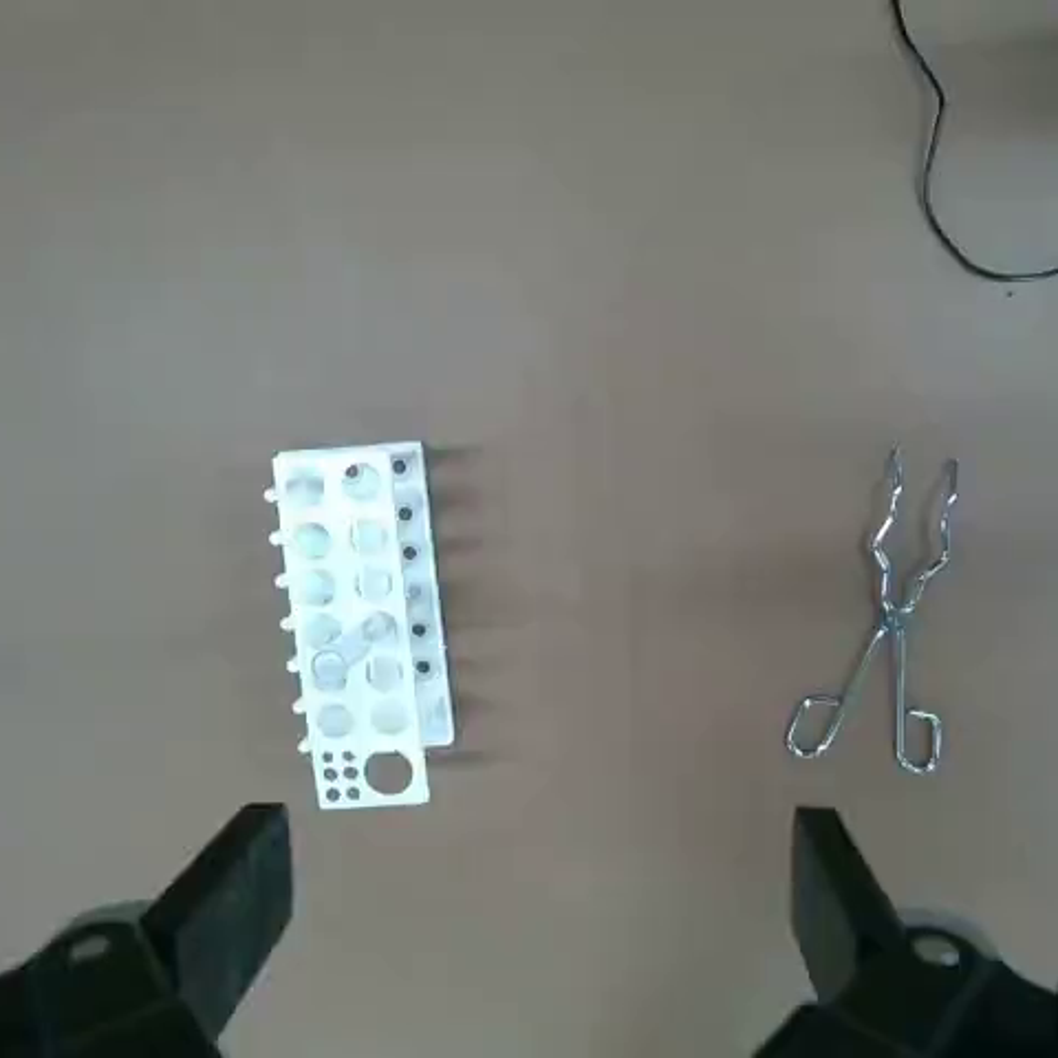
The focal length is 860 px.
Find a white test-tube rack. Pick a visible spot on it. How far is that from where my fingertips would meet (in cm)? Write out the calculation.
Where the fingertips would meet: at (547, 818), depth ≈ 15.6 cm
White test-tube rack: at (360, 629), depth ≈ 51.8 cm
Ahead = object depth - fingertip depth = 51.8 - 15.6 = 36.2 cm
Right of the fingertips ≈ -13.2 cm
Down from the fingertips ≈ 0.3 cm
Straight-line distance = √(ahead² + right² + down²) = √(36.2² + (-13.2)² + 0.3²) = 38.5 cm
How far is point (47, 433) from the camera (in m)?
0.596
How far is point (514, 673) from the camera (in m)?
0.620
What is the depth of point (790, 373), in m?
0.580
